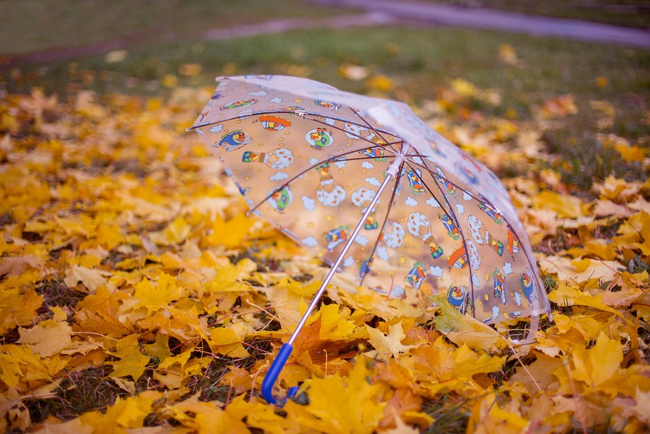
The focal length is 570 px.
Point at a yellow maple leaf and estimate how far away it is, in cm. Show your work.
Location: (465, 328)
Endpoints: (430, 298), (504, 347)
Size in pixels = √((504 − 430)² + (347 − 298)²) = 89 px
Real size ≈ 15.5 cm
Distance = focal length × real size ÷ size in pixels = 570 × 15.5 ÷ 89 = 99.3 cm
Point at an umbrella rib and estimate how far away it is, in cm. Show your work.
Location: (456, 222)
Endpoints: (416, 150), (475, 317)
Size in pixels = √((475 − 416)² + (317 − 150)²) = 177 px
Real size ≈ 32.9 cm
Distance = focal length × real size ÷ size in pixels = 570 × 32.9 ÷ 177 = 105.9 cm
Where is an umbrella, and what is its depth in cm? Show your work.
Location: (374, 197)
Endpoints: (208, 102), (550, 308)
Size in pixels = √((550 − 208)² + (308 − 102)²) = 399 px
Real size ≈ 76.7 cm
Distance = focal length × real size ÷ size in pixels = 570 × 76.7 ÷ 399 = 109.6 cm
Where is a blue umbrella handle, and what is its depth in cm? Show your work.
Location: (275, 374)
Endpoints: (271, 403), (284, 344)
Size in pixels = √((284 − 271)² + (403 − 344)²) = 60 px
Real size ≈ 9.2 cm
Distance = focal length × real size ÷ size in pixels = 570 × 9.2 ÷ 60 = 87.4 cm
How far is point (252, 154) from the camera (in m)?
1.14
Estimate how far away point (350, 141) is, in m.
1.10
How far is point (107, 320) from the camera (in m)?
1.02
